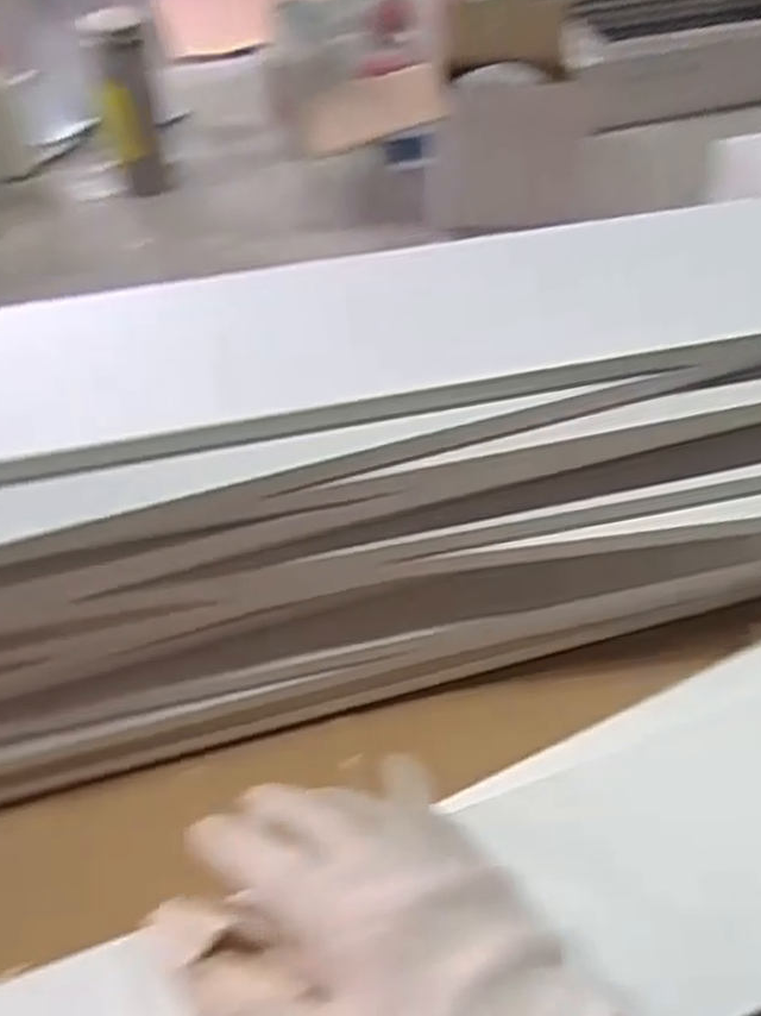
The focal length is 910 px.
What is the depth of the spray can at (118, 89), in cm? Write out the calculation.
Endpoints: (104, 8), (151, 196)
Physical size ≈ 18.3 cm
Size in the image = √((151 - 104)² + (196 - 8)²) = 194 px
Depth = focal length · physical size / size in the image = 910 · 18.3 / 194 = 85.8 cm
